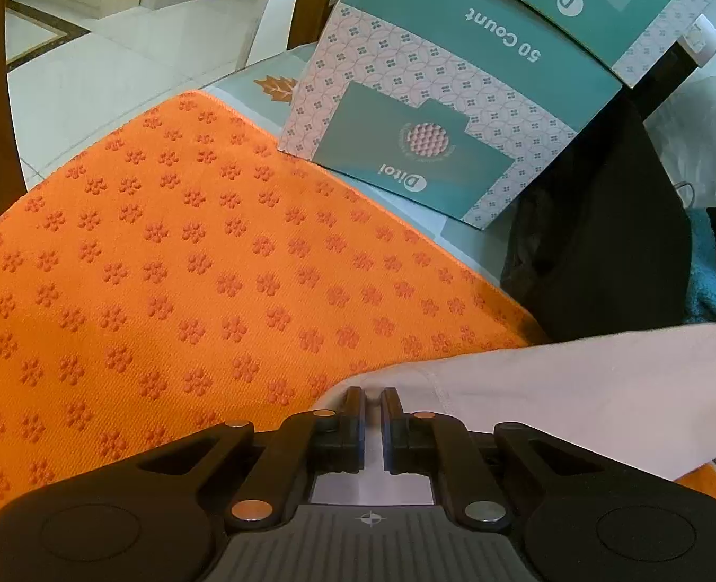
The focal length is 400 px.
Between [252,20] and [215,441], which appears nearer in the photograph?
[215,441]

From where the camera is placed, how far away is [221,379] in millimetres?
151

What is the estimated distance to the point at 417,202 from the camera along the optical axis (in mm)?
260

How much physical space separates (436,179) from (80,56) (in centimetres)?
198.8

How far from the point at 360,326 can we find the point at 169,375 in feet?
0.302

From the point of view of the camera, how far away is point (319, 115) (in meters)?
0.214

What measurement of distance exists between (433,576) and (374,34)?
210mm

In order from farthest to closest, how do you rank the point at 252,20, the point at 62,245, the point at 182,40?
the point at 182,40 > the point at 252,20 > the point at 62,245

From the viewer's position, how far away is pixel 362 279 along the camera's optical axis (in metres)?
0.208

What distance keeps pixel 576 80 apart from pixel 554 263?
108 mm

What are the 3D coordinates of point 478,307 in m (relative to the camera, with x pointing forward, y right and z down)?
(0.235, 0.073, 0.010)

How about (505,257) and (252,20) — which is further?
(252,20)

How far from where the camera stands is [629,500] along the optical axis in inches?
2.09

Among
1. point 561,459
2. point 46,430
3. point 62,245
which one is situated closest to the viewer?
point 561,459

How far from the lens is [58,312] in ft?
0.429

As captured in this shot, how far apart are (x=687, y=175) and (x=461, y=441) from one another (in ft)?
2.227

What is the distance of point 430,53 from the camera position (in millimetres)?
175

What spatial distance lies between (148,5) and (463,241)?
2.579 metres

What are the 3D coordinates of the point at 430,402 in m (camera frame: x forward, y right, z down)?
(0.166, 0.031, 0.048)

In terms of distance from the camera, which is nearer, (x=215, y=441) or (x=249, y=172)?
(x=215, y=441)

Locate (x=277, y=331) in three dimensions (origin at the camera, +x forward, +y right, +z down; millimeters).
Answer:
(172, -35, 18)

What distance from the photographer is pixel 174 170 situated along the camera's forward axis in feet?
0.630

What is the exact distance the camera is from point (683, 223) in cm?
26.4
